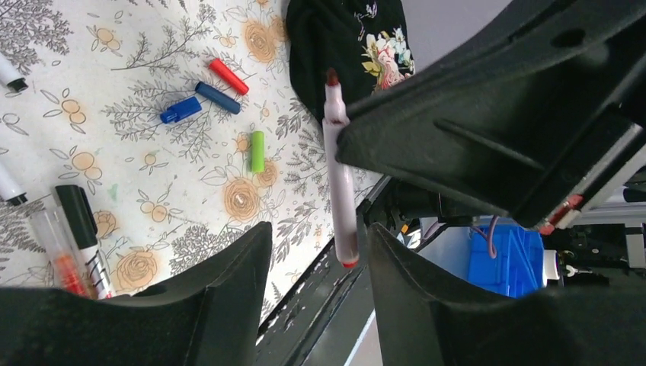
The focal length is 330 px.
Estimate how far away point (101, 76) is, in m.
0.230
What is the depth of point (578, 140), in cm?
11.5
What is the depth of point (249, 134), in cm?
32.4
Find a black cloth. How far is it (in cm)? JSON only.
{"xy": [343, 37], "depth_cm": 39.3}
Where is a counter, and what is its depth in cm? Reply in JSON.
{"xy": [115, 68], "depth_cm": 23.8}
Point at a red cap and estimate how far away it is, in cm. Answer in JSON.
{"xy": [229, 76], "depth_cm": 30.3}
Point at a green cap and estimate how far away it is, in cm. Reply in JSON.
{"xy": [258, 150], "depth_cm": 31.8}
